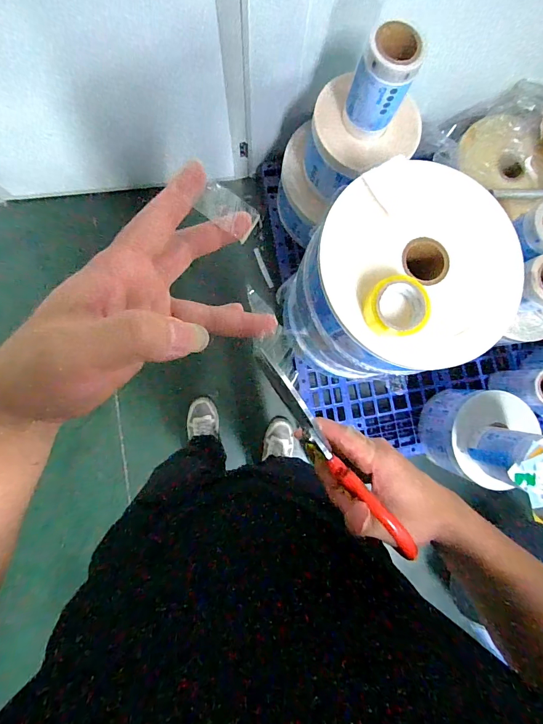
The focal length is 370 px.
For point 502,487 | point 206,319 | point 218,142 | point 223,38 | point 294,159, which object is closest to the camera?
point 206,319

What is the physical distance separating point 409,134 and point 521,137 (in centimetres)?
52.5

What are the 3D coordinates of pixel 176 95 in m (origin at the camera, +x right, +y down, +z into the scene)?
(-0.263, -0.746, 0.994)

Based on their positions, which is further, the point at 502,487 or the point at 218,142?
the point at 218,142

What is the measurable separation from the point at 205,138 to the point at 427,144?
2.478 ft

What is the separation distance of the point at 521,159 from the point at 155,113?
114.1 cm

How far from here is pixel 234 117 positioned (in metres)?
1.059

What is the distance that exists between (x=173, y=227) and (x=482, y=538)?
0.339m

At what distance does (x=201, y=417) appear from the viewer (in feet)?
4.243

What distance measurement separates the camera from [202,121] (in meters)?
1.076

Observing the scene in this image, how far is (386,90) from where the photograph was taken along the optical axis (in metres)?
0.682

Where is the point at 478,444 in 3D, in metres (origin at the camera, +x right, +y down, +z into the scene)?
(0.539, 0.212, 0.946)

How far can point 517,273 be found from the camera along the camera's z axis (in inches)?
25.72

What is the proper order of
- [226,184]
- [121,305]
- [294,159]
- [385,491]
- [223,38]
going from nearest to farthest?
[121,305], [385,491], [223,38], [294,159], [226,184]

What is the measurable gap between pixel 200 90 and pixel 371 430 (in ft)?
3.729

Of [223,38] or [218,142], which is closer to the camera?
[223,38]

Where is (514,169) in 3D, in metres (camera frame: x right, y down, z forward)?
(0.752, -0.597, 1.047)

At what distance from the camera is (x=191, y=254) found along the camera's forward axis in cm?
23.5

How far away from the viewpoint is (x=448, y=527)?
0.991 ft

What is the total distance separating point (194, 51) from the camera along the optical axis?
0.858 m

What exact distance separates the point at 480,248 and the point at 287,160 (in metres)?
0.640

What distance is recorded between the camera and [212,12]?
2.438ft

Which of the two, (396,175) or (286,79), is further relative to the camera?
(286,79)
